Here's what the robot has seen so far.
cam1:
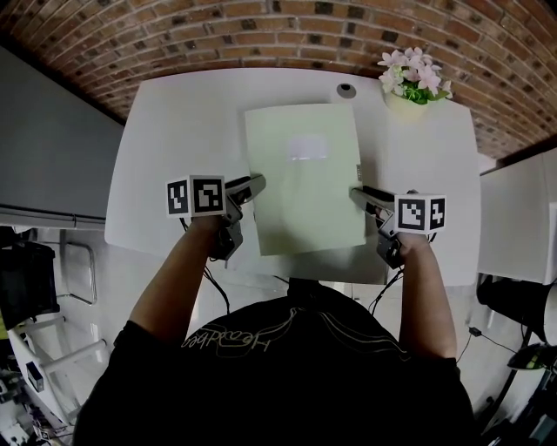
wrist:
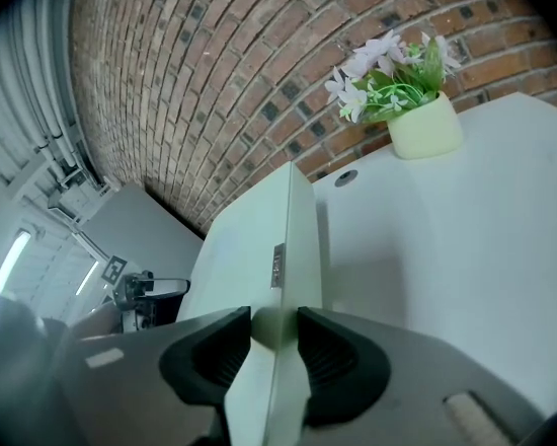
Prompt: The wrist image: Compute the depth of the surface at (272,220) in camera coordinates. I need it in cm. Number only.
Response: 13.8

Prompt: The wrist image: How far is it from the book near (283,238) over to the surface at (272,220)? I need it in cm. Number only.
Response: 2.2

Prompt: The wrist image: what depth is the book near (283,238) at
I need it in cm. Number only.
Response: 12.4

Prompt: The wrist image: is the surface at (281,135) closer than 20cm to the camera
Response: nope

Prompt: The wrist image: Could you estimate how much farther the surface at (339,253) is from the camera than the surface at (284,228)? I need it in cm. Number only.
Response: 8.0

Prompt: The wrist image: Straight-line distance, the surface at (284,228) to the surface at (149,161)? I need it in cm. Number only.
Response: 102.5

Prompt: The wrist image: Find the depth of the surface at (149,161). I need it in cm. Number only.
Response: 70.7

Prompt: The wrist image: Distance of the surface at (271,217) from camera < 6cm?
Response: nope

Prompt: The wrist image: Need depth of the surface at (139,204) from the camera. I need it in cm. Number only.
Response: 81.6

